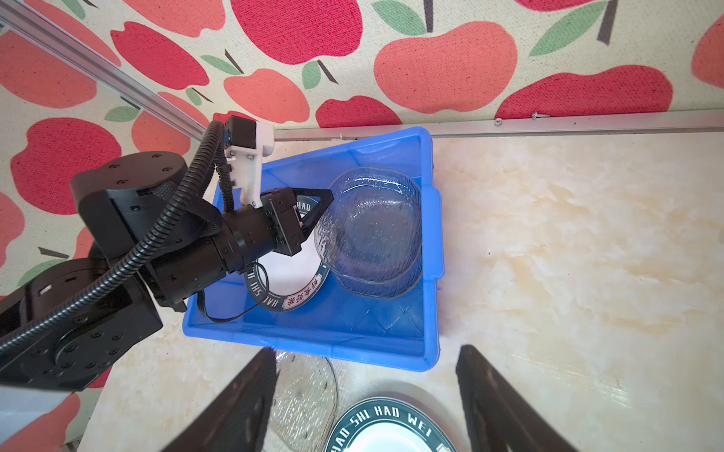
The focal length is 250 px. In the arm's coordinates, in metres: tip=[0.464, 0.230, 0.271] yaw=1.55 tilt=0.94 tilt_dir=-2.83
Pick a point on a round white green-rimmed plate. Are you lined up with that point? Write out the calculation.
Round white green-rimmed plate: at (383, 424)
Spot straight below the gripper: (434, 342)
Gap right in the image: about -0.087 m
Gap up in the image: about -0.090 m
Image right, in the arm's axes = (cos(yaw), sin(yaw)) = (cos(1.55), sin(1.55)) = (0.021, 1.000)
Image up, in the arm's axes = (-sin(yaw), cos(yaw)) = (-1.000, 0.021)
Move = gap right * image right + gap up * image up = -0.087 * (0.021, 1.000) + (-0.090) * (-1.000, 0.021) = (0.088, -0.089) m
Target = tip + move = (0.464, 0.230) + (0.088, -0.089) = (0.552, 0.141) m
Distance to move = sqrt(0.088^2 + (-0.089)^2) = 0.125 m
Lined up (within 0.02 m)? 0.125 >= 0.02, so no
